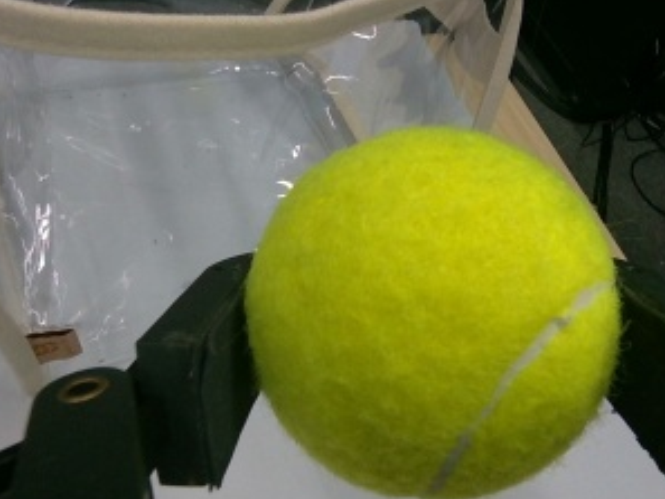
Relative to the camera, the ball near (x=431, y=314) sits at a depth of 2.6 in.
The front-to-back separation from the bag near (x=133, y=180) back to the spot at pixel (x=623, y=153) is 44.2 in.
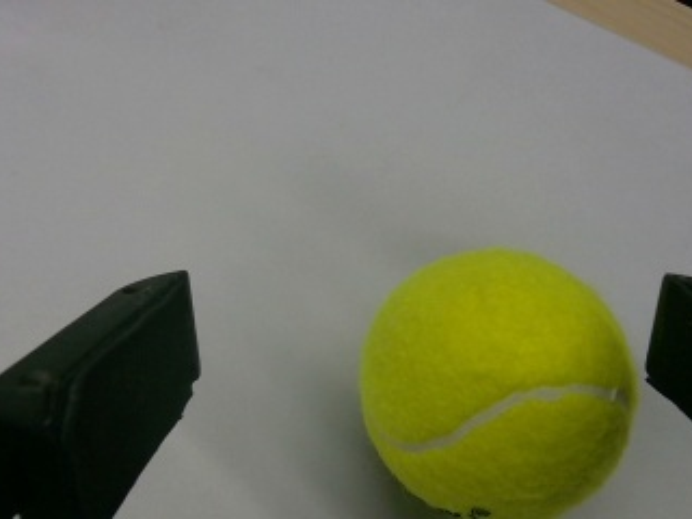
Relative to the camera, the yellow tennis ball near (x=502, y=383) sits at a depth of 3.5 in.
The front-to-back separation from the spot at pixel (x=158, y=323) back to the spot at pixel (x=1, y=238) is 3.8 in.
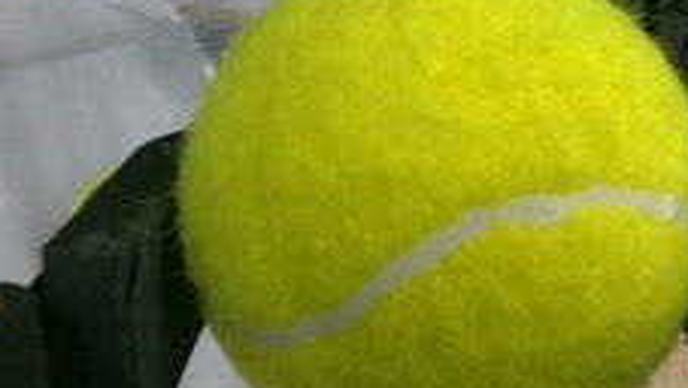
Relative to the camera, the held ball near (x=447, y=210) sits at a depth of 2.4 in.
